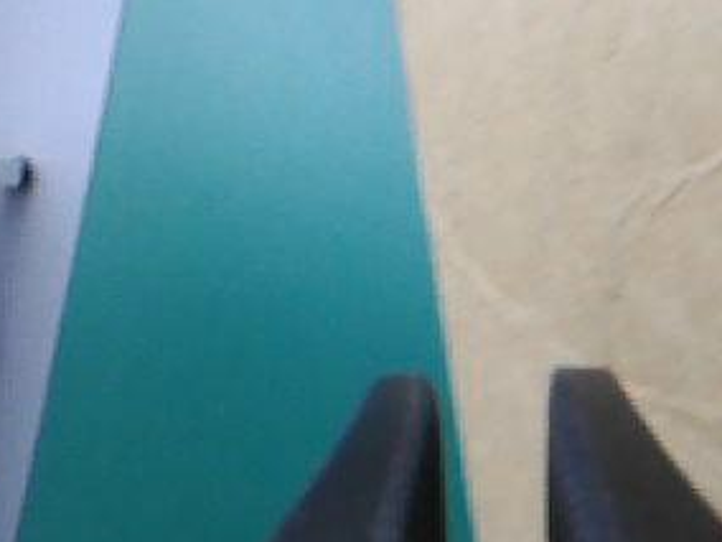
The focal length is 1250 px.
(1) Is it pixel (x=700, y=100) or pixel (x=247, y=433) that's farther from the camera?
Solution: pixel (x=247, y=433)
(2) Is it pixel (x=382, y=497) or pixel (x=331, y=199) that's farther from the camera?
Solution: pixel (x=331, y=199)
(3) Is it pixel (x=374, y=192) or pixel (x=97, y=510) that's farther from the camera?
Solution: pixel (x=97, y=510)
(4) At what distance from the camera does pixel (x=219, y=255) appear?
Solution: about 584 mm
